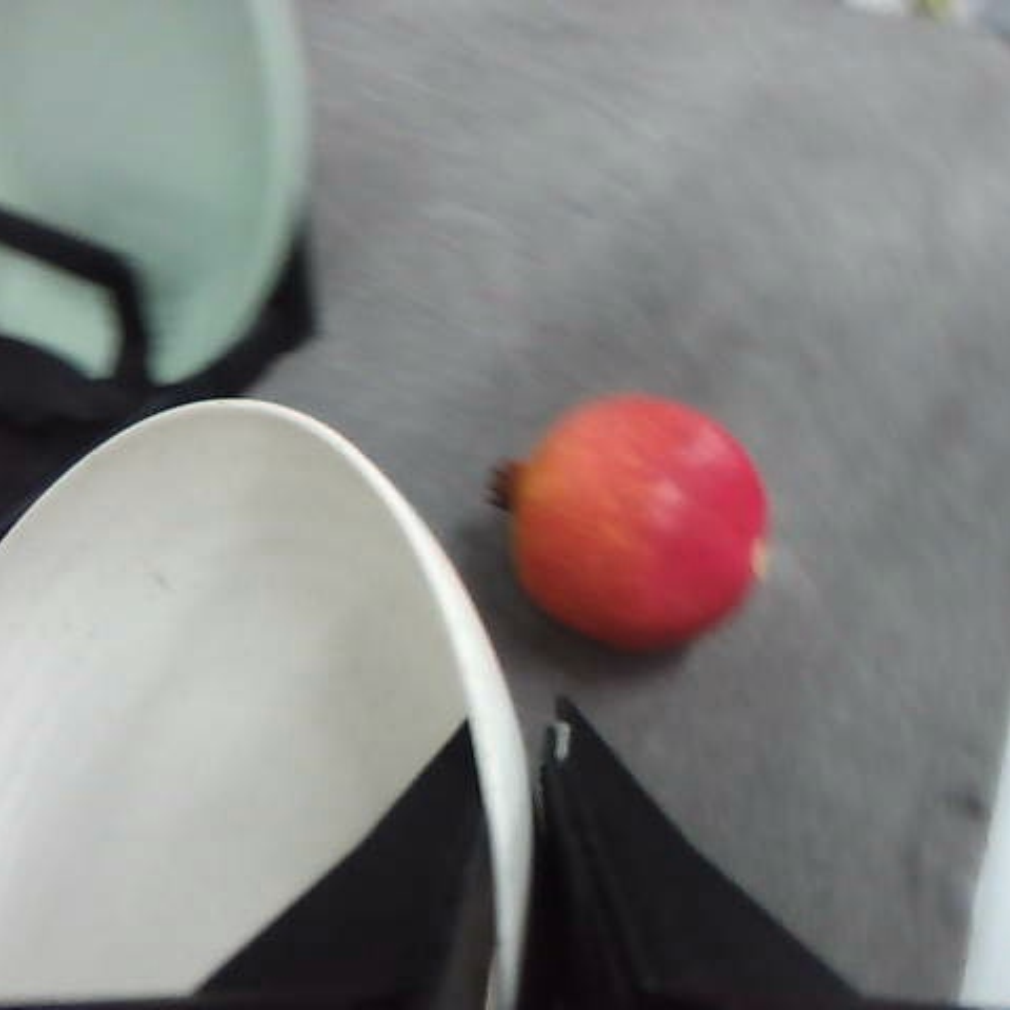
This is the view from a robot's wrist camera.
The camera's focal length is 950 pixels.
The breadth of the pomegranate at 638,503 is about 77 millimeters.
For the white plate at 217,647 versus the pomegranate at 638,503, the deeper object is the pomegranate.
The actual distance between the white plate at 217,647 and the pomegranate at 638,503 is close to 120 millimeters.
